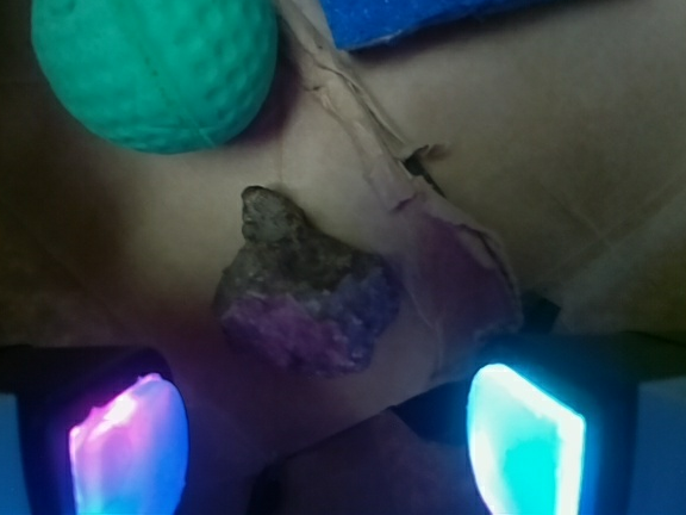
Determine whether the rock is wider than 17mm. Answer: yes
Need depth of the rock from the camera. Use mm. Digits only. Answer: 68
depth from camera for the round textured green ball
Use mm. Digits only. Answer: 52
